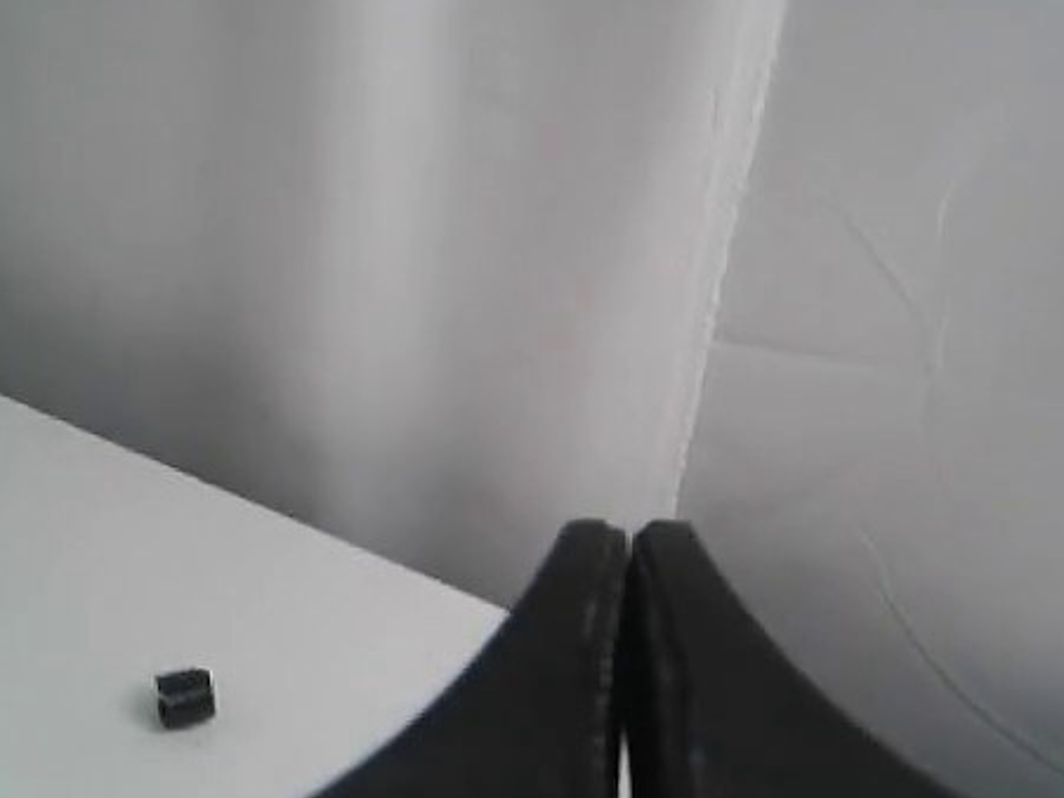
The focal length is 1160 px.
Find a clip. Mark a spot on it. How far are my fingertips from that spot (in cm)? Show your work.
Where the fingertips would meet: at (626, 668), depth ≈ 12.0 cm
Clip: at (182, 697), depth ≈ 51.4 cm
Forward = object depth − fingertip depth = 51.4 − 12.0 = 39.4 cm
Right of the fingertips ≈ -18.9 cm
Down from the fingertips ≈ 12.3 cm
Distance = √(forward² + right² + down²) = √(39.4² + (-18.9)² + 12.3²) = 45.4 cm
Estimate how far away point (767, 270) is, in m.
0.61
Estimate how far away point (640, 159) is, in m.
0.61
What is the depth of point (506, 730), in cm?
7.6
